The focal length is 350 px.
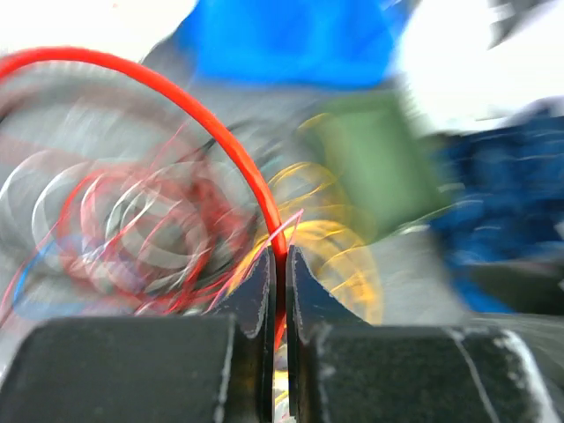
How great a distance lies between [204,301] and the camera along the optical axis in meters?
0.345

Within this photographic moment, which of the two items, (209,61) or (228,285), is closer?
(228,285)

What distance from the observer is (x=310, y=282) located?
4.02 inches

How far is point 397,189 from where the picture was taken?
0.575 meters

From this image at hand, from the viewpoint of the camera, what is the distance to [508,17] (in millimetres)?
560

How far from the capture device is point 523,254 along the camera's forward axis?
0.520m

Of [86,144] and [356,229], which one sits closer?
[86,144]

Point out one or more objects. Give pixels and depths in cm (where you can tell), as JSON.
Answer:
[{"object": "green tray", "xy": [370, 167], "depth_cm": 55.9}, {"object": "red cable", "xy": [207, 119]}]

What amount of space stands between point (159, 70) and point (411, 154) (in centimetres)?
39.1

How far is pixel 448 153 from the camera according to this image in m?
0.644

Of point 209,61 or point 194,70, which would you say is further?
point 194,70

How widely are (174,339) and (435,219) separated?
22.15 inches

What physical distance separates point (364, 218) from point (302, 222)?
0.367 ft

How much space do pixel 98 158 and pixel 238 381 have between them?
1.222 ft

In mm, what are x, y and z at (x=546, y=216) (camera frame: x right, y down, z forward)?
(421, 6, 553)

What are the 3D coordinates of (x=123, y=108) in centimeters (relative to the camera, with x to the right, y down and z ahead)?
(-18.3, -11.6, 38.4)

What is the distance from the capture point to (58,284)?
29.8 centimetres

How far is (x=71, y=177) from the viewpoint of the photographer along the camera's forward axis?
0.334 meters
